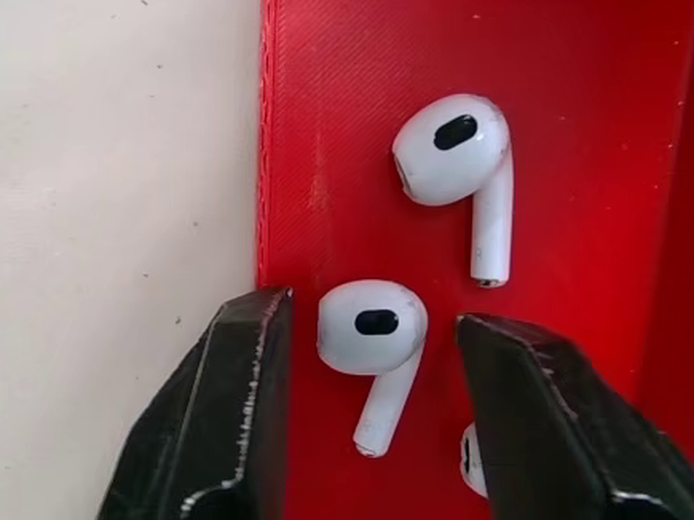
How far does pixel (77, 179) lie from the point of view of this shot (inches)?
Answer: 3.9
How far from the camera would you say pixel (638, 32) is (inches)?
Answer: 4.0
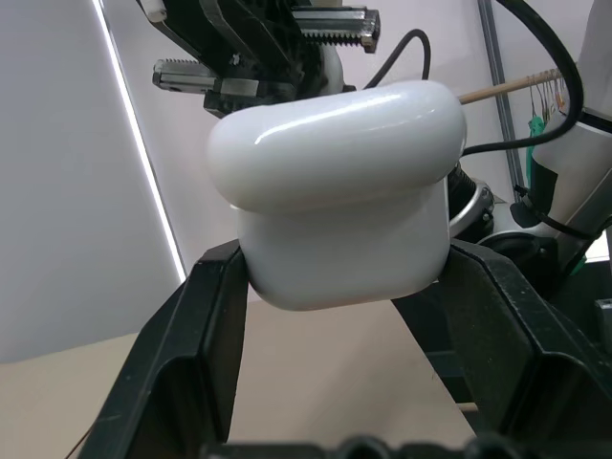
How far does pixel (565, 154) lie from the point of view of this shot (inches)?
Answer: 10.6
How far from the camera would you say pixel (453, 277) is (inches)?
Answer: 3.4
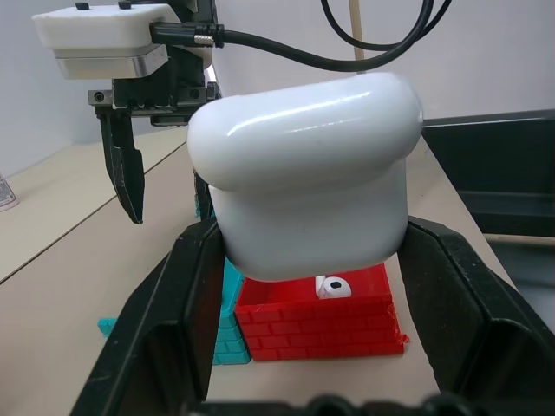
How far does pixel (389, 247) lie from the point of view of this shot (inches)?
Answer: 3.4
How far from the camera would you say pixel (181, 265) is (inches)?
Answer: 2.8
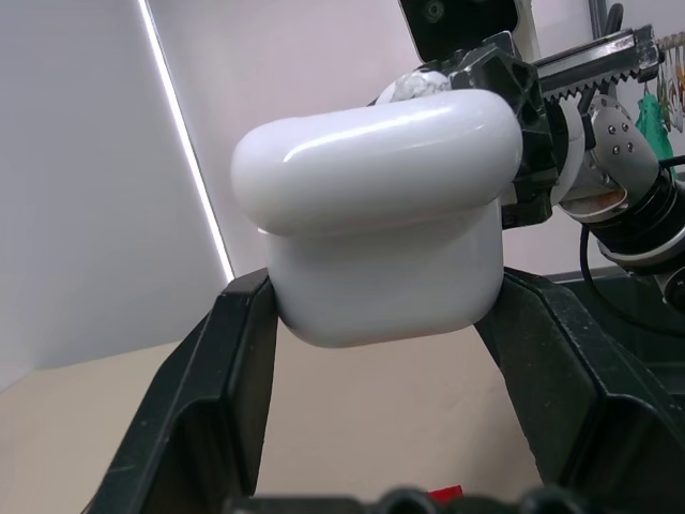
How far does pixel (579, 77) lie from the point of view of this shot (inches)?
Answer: 5.1
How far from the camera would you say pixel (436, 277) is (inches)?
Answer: 3.3
